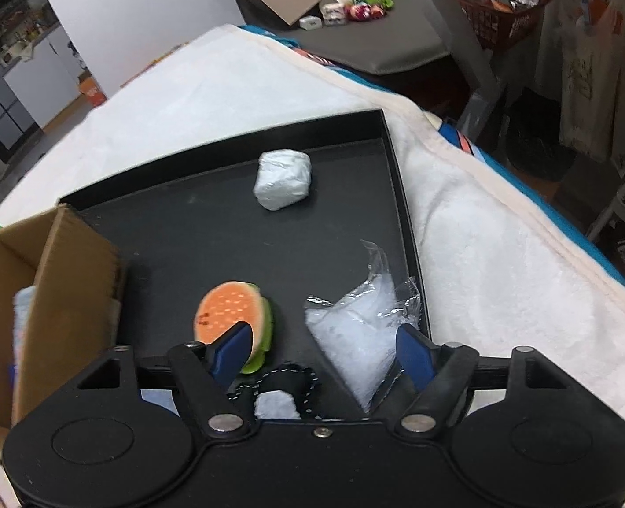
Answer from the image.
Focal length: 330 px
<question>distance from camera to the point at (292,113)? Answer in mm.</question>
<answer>~339 mm</answer>
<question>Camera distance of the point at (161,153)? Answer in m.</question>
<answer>~0.38 m</answer>
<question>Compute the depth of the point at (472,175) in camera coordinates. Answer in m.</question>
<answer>~0.24 m</answer>
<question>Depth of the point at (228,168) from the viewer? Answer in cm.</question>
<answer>~31 cm</answer>
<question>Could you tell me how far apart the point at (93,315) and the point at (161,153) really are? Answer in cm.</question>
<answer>~24 cm</answer>
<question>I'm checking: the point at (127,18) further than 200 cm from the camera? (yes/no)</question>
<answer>No</answer>
